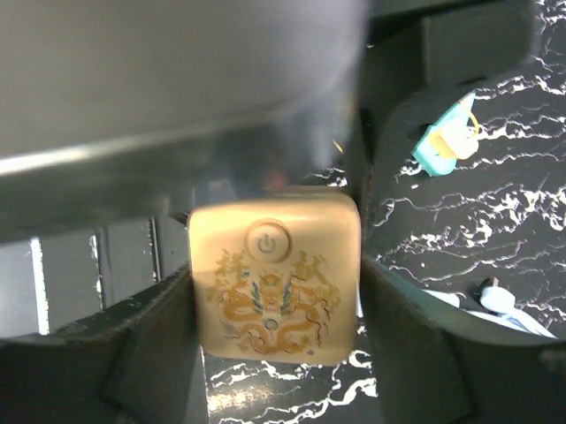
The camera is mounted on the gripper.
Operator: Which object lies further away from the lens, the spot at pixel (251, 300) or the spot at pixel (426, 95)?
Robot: the spot at pixel (251, 300)
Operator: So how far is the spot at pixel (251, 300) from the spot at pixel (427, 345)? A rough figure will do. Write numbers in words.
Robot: sixty-four millimetres
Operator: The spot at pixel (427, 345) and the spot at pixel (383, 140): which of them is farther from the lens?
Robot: the spot at pixel (383, 140)
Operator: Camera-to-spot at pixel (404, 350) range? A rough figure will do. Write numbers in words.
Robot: seventy-eight millimetres
